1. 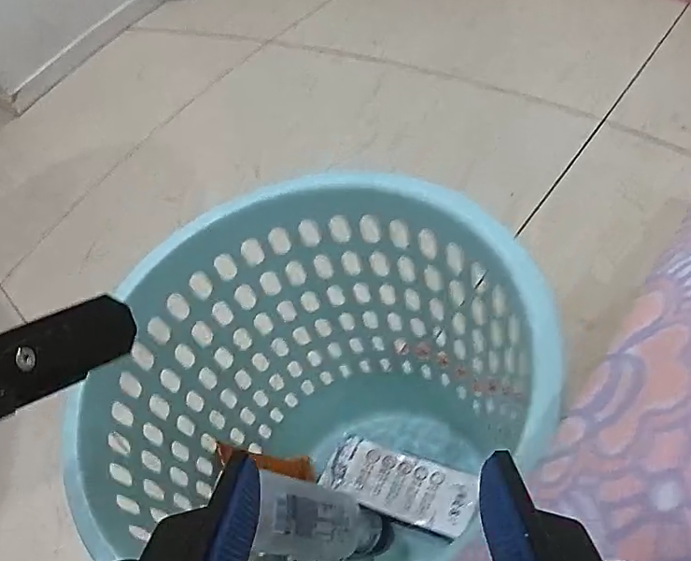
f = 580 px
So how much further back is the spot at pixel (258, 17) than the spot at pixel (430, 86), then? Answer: 416 millimetres
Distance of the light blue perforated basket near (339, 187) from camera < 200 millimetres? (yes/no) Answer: No
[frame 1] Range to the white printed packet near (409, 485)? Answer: 443 millimetres
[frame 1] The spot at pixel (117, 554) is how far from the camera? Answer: 239 millimetres
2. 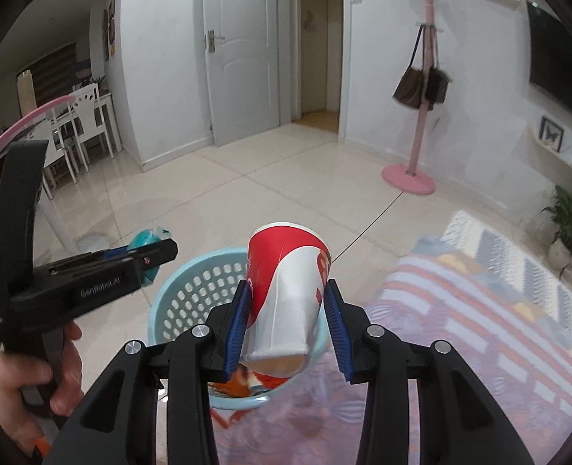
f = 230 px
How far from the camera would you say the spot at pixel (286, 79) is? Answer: 2004 millimetres
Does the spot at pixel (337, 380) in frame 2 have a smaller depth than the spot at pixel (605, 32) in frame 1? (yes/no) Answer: Yes
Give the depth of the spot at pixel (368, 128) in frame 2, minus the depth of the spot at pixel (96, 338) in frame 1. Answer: 1430 millimetres
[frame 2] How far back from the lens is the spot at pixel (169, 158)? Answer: 1626 millimetres
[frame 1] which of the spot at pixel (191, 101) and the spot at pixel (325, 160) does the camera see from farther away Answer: The spot at pixel (191, 101)
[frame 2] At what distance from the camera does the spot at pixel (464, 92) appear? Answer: 896 millimetres
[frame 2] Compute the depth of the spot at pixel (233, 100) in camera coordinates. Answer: 1700 millimetres
